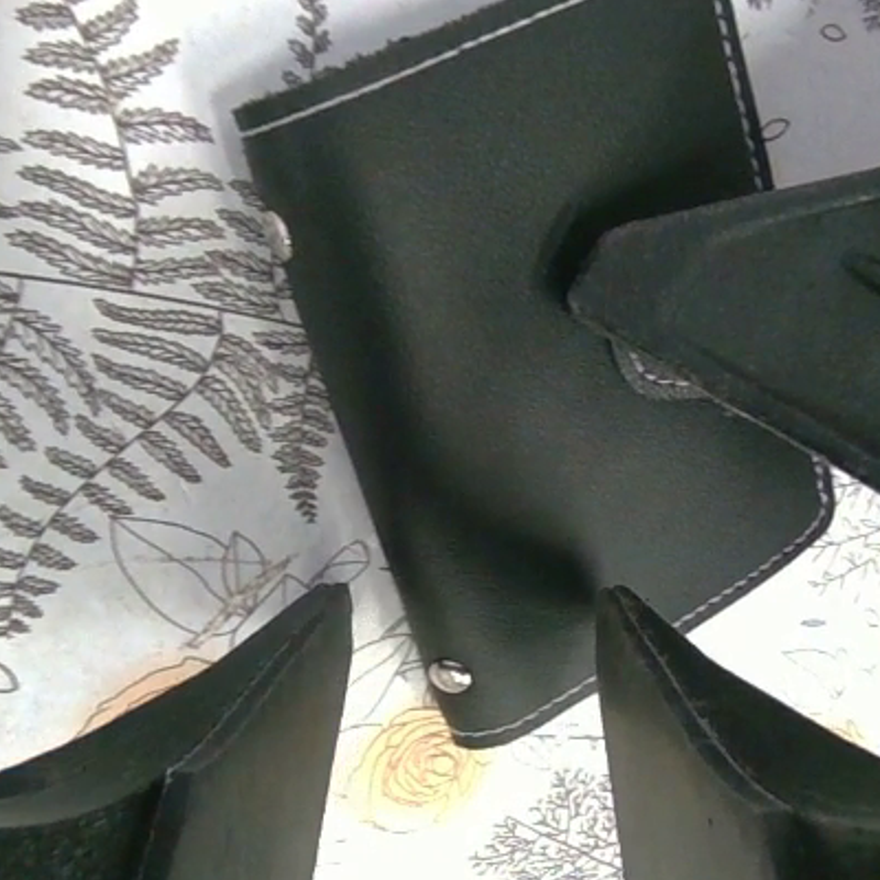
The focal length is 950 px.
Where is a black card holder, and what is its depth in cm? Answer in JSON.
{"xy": [542, 124], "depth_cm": 12.8}
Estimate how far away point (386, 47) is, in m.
0.128
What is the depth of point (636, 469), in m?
0.153
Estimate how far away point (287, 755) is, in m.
0.105
